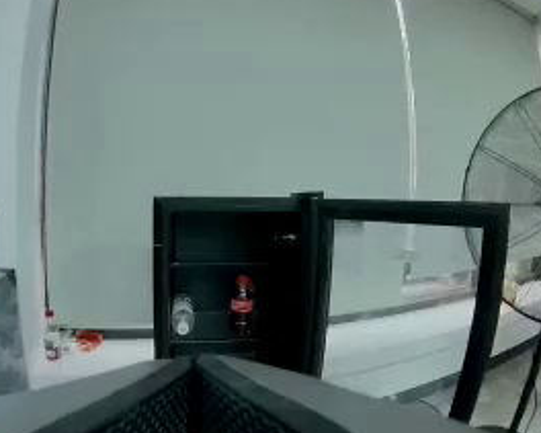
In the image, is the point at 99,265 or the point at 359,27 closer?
the point at 99,265

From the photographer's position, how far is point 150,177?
1.20 m

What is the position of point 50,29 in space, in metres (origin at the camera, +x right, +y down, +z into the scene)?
(-0.900, -0.810, 0.971)

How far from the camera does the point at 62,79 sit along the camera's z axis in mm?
1025

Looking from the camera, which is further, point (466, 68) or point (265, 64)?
point (466, 68)

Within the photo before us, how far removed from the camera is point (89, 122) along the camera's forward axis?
108.4 centimetres

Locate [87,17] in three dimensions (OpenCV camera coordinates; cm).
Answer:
(-74.9, -87.0, 102.9)

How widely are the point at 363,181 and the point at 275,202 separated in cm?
94.3

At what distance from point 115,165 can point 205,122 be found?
1.387ft

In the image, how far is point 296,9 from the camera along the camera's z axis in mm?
1368

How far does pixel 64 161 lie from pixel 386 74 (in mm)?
1636

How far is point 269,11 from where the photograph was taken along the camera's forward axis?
51.90 inches

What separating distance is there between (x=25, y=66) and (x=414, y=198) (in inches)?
76.53

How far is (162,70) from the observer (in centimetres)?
117.0

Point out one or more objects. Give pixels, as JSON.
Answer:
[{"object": "clear bottle", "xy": [185, 310]}]

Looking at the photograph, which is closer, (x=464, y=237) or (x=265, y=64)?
(x=464, y=237)

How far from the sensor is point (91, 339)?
1161 mm

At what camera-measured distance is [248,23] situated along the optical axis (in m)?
1.29
